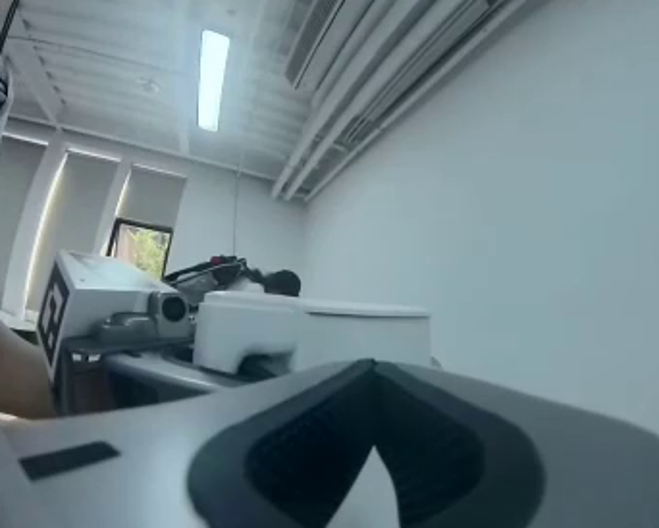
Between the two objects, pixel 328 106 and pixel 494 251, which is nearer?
pixel 494 251

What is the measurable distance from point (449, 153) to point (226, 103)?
76.15 inches

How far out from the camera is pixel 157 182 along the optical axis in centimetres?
307.7

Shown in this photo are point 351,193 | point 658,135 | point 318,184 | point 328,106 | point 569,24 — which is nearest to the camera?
point 658,135

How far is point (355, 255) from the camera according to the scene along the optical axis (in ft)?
7.255

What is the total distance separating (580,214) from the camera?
69.8cm

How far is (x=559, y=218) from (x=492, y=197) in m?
0.338

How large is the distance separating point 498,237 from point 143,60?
106.14 inches

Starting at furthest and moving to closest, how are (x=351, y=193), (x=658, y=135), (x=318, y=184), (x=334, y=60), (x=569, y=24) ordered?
(x=318, y=184)
(x=351, y=193)
(x=334, y=60)
(x=569, y=24)
(x=658, y=135)

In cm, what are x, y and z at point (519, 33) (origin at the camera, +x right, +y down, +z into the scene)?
(84.3, -107.2, 90.5)

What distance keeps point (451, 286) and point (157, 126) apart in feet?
9.950

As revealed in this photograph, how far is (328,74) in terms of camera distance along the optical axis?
1.685 meters

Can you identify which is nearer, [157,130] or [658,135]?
[658,135]

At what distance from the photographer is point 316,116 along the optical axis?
199.1cm

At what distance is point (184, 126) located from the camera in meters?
2.563

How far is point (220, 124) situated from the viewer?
253.4cm

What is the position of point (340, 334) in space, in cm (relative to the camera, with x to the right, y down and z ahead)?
(0.5, 4.0, 16.8)

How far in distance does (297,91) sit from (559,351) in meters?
2.346

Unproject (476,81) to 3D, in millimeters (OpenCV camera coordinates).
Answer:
(730, -936, 1181)

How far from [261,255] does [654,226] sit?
3.323 m

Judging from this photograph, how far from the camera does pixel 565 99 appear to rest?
28.62 inches

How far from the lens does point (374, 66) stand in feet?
4.993

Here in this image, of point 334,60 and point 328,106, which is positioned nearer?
point 334,60
